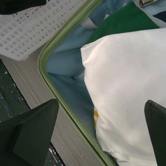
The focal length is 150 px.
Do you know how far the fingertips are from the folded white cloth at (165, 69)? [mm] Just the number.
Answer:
133
